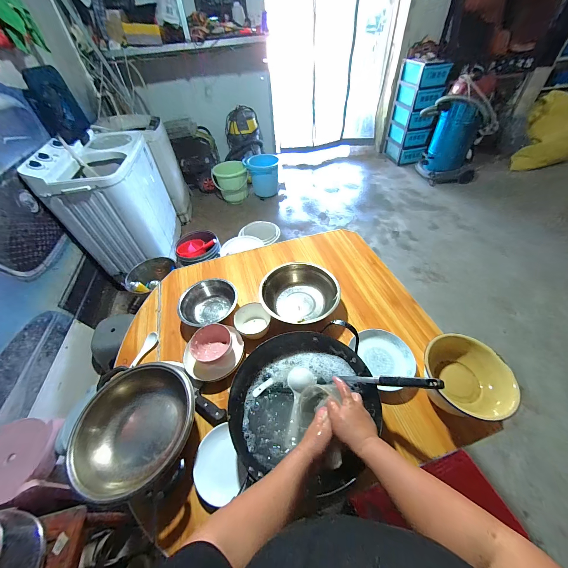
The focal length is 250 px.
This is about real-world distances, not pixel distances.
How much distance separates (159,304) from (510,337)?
6.520 ft

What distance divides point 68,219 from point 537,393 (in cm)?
278.4

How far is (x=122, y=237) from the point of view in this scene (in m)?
1.70

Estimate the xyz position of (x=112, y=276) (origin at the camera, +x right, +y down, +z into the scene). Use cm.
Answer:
(-125.1, -5.8, 183.7)

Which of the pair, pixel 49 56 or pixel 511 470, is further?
pixel 49 56

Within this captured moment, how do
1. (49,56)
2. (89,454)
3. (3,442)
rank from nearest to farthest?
(89,454) < (3,442) < (49,56)

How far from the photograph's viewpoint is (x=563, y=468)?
111.3 cm

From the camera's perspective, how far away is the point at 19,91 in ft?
4.57

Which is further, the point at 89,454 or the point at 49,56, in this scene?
the point at 49,56

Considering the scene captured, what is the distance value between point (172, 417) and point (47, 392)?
1045 millimetres

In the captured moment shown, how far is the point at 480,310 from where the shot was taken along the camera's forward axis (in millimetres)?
1722

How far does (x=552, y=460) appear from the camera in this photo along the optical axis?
113.1 cm

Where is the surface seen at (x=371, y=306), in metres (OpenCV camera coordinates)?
(0.297, 0.076, 0.859)

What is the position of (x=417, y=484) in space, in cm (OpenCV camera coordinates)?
(19.4, 29.1, 36.5)

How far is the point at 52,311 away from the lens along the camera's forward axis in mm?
1312

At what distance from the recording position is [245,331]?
0.76m

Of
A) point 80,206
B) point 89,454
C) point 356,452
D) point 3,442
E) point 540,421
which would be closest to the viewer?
point 356,452

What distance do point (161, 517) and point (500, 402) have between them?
2.538 feet

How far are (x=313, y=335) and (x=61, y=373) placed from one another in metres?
1.42

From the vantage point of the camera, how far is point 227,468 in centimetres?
57.3

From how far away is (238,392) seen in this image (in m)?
0.59

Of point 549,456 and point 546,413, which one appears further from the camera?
point 546,413

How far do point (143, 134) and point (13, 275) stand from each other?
1.27 meters
